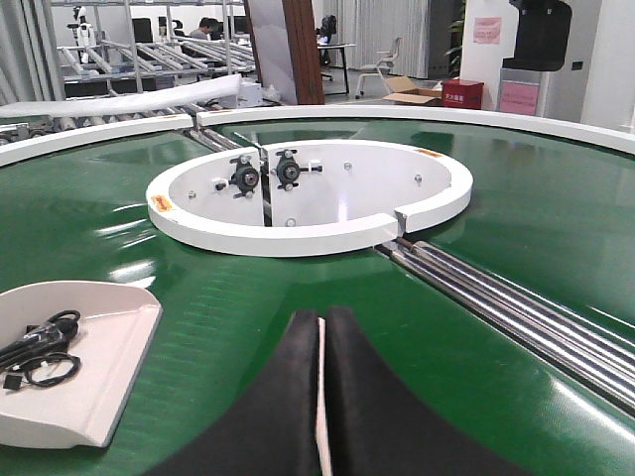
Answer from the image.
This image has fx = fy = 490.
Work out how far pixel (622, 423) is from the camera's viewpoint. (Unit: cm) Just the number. 43
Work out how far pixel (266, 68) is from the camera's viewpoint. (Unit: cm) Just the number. 237
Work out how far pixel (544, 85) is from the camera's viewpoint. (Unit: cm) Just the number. 316
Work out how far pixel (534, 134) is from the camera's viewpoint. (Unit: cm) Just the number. 143
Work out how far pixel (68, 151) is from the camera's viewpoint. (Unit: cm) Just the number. 136
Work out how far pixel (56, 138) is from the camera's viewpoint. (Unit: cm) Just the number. 133
